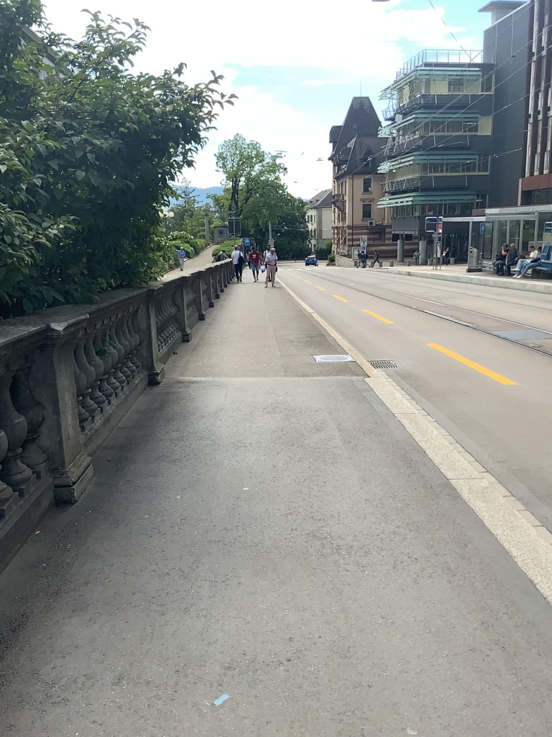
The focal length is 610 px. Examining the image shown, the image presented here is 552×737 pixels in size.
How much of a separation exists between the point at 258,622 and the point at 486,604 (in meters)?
0.96

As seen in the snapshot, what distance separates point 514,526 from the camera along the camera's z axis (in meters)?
3.30

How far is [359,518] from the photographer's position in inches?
133

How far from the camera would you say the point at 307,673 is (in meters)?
2.13

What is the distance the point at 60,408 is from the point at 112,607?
130cm

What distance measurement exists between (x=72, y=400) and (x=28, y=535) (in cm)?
85

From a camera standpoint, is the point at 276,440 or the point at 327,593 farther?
the point at 276,440

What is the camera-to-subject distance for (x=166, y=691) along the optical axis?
6.67 feet

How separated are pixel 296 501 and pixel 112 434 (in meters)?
1.82

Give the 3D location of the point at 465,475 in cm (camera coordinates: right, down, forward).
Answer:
(127, 76, 409)

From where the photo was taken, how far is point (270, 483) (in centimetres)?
383

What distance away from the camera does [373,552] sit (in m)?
3.00

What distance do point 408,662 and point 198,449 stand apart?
98.2 inches

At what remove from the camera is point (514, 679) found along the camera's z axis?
212cm

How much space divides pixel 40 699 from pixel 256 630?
788mm

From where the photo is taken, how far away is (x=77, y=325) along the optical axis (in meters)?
3.60

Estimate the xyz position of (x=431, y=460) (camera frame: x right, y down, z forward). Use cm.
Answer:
(110, 70, 432)

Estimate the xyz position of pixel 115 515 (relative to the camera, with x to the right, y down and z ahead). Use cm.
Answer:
(-87, 85, 336)

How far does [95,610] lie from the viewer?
2482 millimetres
